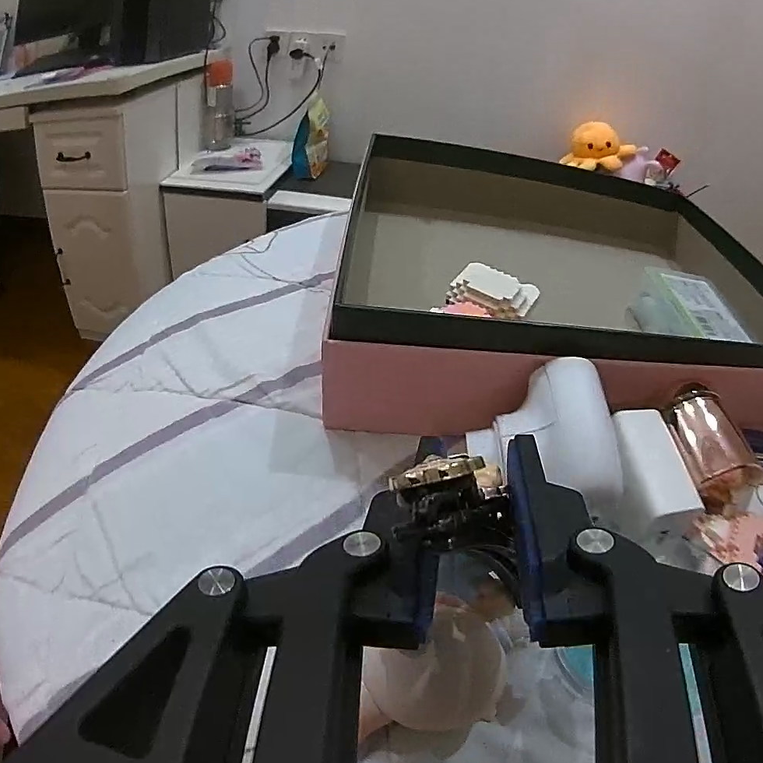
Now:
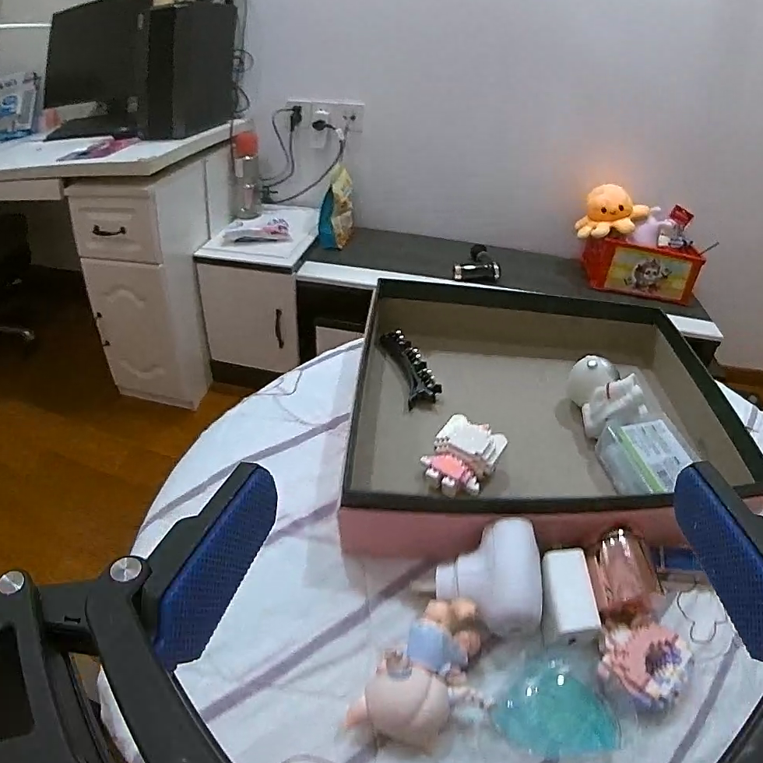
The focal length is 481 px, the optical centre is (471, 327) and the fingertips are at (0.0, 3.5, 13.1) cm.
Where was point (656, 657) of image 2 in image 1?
[762, 555]
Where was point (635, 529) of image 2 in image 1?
[712, 390]
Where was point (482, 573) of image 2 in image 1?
[537, 431]
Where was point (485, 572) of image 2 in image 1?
[542, 430]
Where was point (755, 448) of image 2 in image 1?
out of view
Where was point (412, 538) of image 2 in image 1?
[423, 400]
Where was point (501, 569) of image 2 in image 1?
[565, 423]
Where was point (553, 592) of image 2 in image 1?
[635, 461]
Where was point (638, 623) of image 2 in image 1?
[731, 514]
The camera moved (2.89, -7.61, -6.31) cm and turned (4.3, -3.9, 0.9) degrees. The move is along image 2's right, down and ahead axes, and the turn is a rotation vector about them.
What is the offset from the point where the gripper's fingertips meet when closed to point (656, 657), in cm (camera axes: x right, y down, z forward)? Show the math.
Match in image 1: (762, 555)
Lens distortion: too large to triangulate
Depth ≈ 19.7 cm
Right of the camera ≈ 9.8 cm
Down from the camera ≈ 17.5 cm
From the fingertips = (right, down, depth) - fingertips = (9.8, 17.5, 19.7) - (0.0, 3.5, 13.1) = (9.8, 14.0, 6.6) cm
Between the fingers? no
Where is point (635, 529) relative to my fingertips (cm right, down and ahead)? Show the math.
Match in image 1: (712, 390)
Lens distortion: noticeable, but triangulation still works here
Without the rotation = (712, 390) rotated by (-4.3, 3.9, -0.9) degrees = (759, 426)
Shift in x = 759 - 635 = 124 px
Pixels from centre = 759 - 471 = 288 px
Depth = (focal length × move right - pixels from centre × move ahead) / shift = (481 × 2.89 - 288 × (-6.31)) / 124 = (1390.09 - (-1817.28)) / 124 = 3207.37 / 124 = 25.9 cm
Right of the camera ≈ 9.9 cm
Down from the camera ≈ 12.1 cm
From the fingertips = (right, down, depth) - fingertips = (9.9, 12.1, 25.9) - (0.0, 3.5, 13.1) = (9.9, 8.6, 12.8) cm
Between the fingers? no
